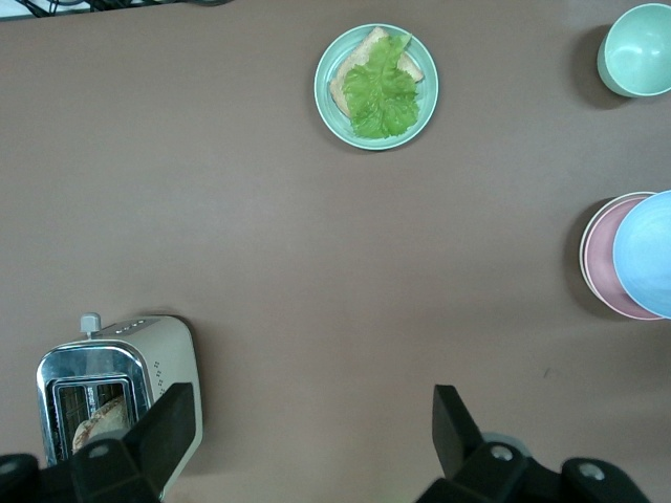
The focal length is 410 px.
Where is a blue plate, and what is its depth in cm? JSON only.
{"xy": [642, 248], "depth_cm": 62.2}
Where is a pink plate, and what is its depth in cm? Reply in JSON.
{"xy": [600, 269], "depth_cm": 66.1}
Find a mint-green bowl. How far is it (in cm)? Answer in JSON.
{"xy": [634, 51], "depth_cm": 64.8}
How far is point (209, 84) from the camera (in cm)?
67.9
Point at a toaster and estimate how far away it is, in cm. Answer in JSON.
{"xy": [110, 374], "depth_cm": 53.6}
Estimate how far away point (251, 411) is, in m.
0.71
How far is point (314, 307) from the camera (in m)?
0.70
